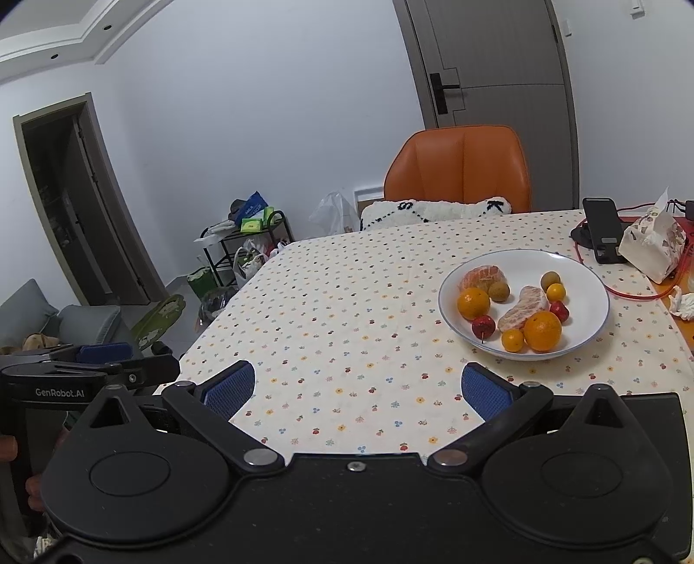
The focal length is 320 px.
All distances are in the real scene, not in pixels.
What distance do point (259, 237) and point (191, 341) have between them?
82.2cm

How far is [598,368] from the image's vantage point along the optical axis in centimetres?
25.4

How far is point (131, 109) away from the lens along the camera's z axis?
1.862 m

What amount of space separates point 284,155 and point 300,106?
1.085 ft

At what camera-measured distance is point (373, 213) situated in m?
0.998

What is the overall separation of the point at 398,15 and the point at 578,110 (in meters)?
1.094

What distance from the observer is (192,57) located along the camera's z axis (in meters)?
1.591

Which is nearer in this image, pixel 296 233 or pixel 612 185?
pixel 612 185

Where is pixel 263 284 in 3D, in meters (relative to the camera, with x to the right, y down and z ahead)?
(-0.179, -0.004, 0.608)

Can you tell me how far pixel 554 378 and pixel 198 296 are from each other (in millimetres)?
2359

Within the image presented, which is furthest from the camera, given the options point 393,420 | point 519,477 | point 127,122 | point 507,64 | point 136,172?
point 136,172

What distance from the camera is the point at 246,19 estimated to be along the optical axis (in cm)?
141.2

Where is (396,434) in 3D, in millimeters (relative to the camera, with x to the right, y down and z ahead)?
(36, 134, 272)

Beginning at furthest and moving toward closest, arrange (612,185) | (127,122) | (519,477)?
(127,122), (612,185), (519,477)

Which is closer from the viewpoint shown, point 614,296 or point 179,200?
point 614,296

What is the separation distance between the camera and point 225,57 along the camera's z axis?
1.579m

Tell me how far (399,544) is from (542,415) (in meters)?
0.059

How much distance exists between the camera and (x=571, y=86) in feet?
3.996

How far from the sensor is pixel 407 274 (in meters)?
0.507

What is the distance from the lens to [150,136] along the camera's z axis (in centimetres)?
198.4

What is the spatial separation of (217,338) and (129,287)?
115.03 inches

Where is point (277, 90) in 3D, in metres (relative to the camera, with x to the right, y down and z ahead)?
(-0.480, -1.194, 1.666)

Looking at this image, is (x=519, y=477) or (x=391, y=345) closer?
(x=519, y=477)
